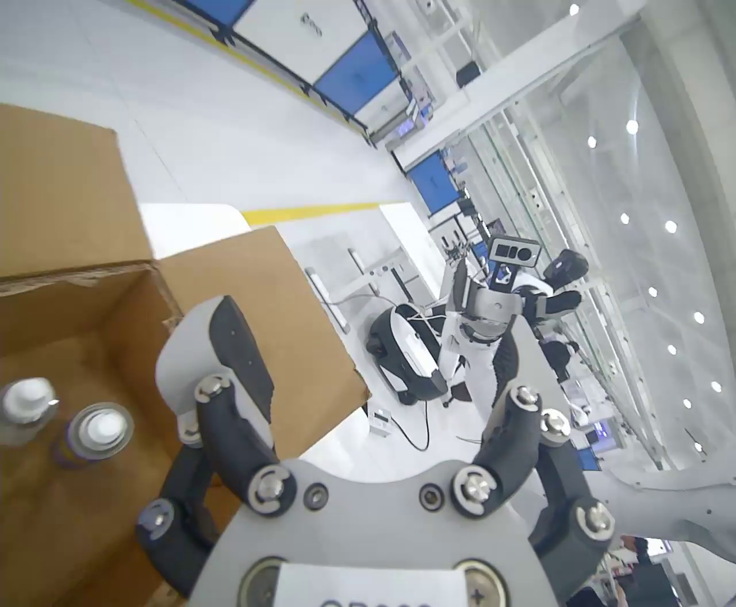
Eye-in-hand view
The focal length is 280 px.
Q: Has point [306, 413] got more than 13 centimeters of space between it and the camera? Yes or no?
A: yes
